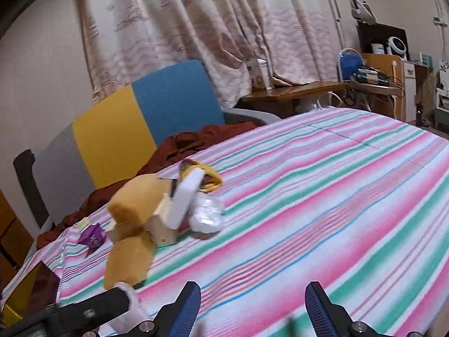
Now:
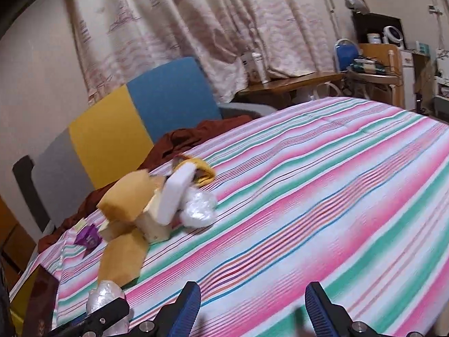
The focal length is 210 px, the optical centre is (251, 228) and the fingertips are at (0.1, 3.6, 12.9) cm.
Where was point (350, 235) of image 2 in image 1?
[354, 245]
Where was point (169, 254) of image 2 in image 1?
[177, 258]
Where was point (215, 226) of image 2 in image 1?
[224, 232]
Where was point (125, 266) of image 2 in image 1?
[133, 269]
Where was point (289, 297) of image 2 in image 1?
[294, 303]
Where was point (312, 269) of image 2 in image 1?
[317, 276]
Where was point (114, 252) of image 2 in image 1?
[122, 254]
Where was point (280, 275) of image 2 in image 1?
[288, 282]
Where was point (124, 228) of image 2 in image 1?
[133, 230]
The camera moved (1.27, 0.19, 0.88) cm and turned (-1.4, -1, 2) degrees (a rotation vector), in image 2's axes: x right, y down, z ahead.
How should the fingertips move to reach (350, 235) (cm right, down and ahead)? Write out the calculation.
Match in image 1: (354, 245)
Lens distortion: too large to triangulate
Depth by eye: about 17.3 cm
Right of the camera: about 8.8 cm
Down from the camera: about 0.6 cm
From the fingertips = (right, down, depth) - fingertips = (8.8, 0.6, 17.3) - (0.1, 3.6, 12.9) = (8.7, -3.0, 4.4) cm
Would the fingertips close on that exact spot? no
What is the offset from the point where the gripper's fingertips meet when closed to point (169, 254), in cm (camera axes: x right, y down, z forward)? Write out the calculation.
Match in image 1: (177, 258)
Lens distortion: too large to triangulate
Depth by eye: about 23.1 cm
Right of the camera: about -9.6 cm
Down from the camera: about 3.0 cm
From the fingertips = (right, down, depth) - fingertips = (-9.6, 3.0, 23.1) - (0.1, 3.6, 12.9) = (-9.7, -0.6, 10.2) cm
Would the fingertips close on that exact spot? no
